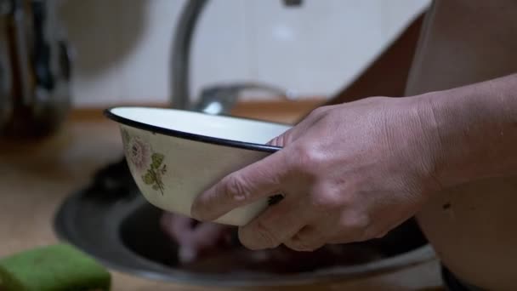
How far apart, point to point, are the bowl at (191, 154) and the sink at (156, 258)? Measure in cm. approx. 46.8 cm
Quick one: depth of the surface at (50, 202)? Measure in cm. approx. 116.0 cm
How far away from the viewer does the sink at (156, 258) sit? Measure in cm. approx. 111.3 cm
